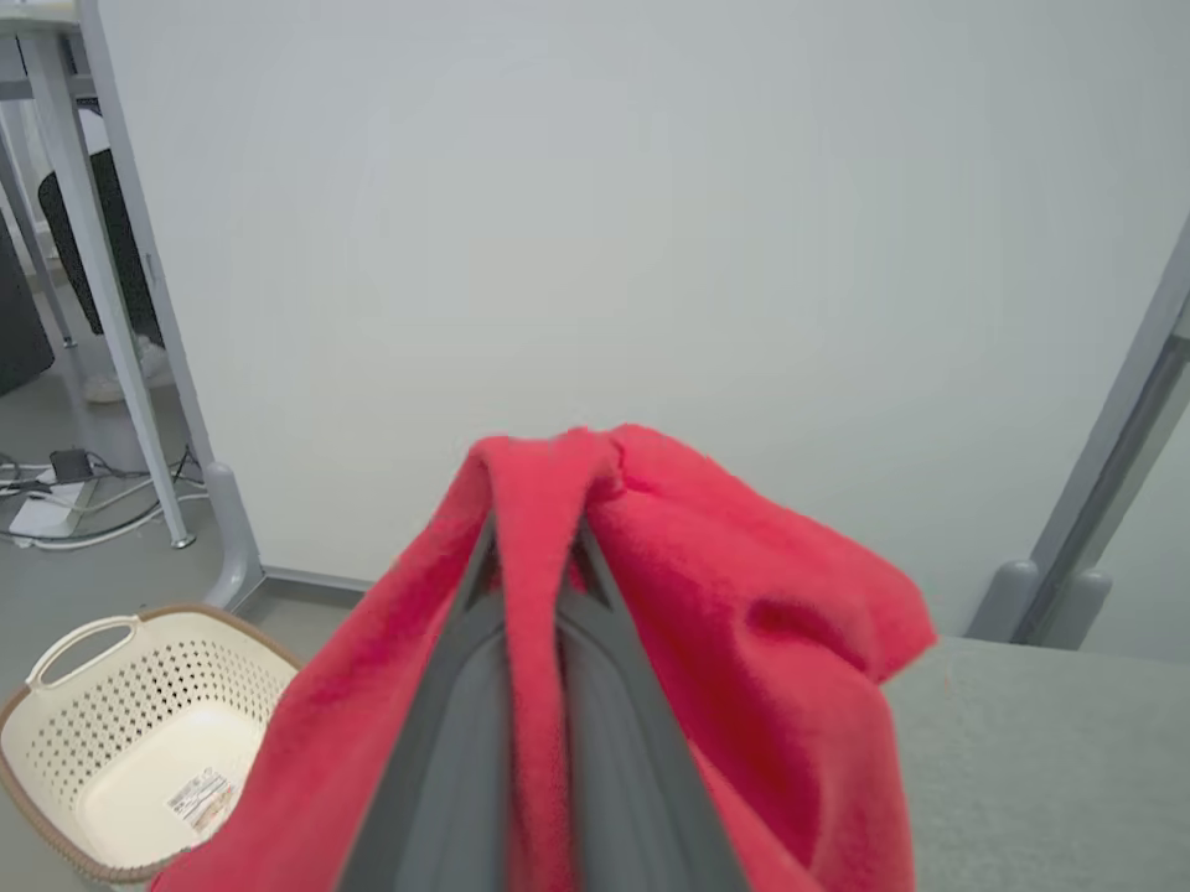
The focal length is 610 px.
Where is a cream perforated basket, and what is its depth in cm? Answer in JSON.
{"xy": [177, 689], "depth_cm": 73.1}
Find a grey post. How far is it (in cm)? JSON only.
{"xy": [1157, 373], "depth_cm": 53.8}
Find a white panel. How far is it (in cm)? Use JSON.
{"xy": [624, 248], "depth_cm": 57.5}
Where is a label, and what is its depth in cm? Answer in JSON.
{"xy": [198, 800], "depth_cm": 66.0}
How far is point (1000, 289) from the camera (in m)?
0.526
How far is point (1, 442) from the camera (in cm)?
147.4
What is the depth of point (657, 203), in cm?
55.1
